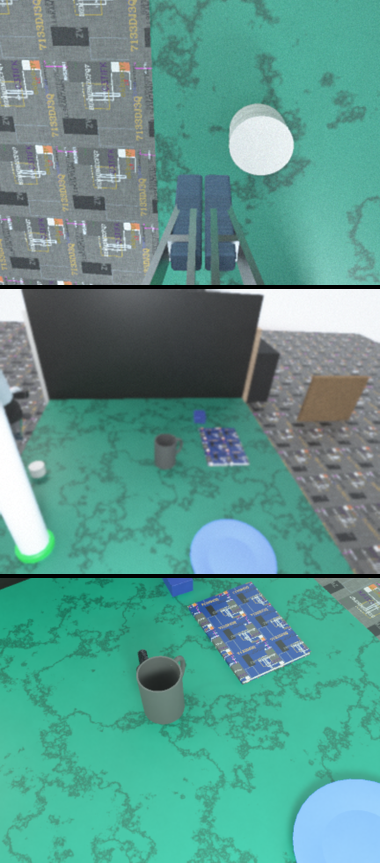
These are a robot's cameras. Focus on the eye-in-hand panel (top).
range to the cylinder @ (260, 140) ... 221 millimeters
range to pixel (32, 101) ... 1039 millimeters
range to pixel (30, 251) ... 1287 millimeters
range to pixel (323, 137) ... 249 millimeters
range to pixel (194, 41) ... 234 millimeters
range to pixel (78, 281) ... 1315 millimeters
